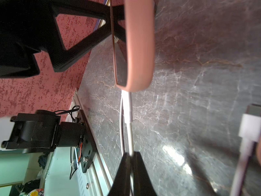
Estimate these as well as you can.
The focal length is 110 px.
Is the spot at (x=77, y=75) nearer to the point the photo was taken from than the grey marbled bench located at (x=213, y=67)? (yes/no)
No
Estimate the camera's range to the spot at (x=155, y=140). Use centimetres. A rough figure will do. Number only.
14
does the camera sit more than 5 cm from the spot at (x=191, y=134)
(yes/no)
Yes
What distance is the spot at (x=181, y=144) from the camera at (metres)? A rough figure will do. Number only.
0.12
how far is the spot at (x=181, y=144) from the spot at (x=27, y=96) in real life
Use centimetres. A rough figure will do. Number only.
64
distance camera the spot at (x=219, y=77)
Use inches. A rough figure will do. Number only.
4
